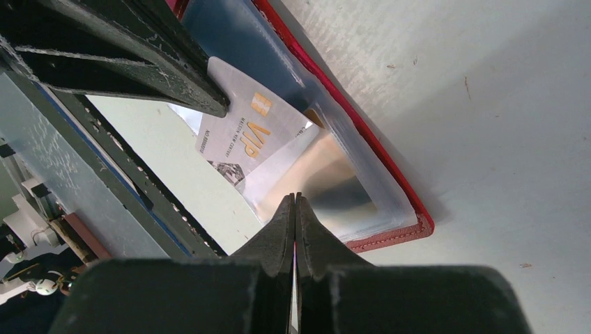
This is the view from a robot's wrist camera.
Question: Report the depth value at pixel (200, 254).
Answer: 324 millimeters

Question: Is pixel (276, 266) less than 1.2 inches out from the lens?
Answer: no

